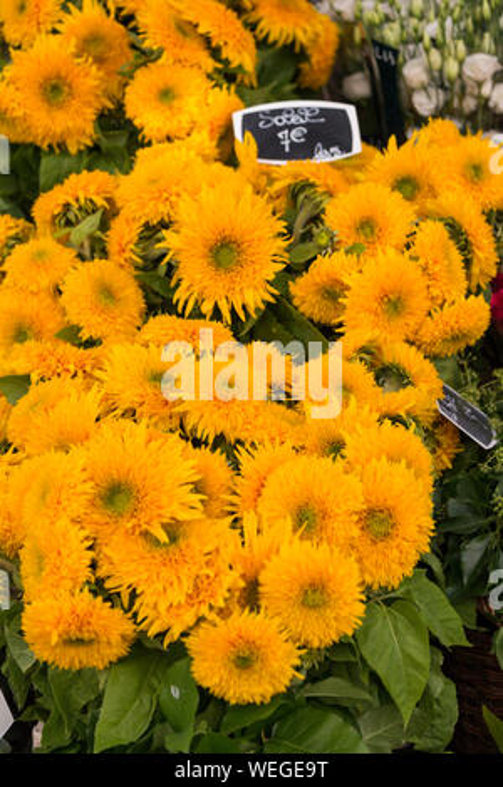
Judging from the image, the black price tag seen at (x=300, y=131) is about 11.9 centimetres long.
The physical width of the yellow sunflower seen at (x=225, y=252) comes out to 10.6 centimetres.
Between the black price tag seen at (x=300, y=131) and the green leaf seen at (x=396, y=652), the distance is 55.3 centimetres.
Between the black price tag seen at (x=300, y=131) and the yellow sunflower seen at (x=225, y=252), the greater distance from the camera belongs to the black price tag.
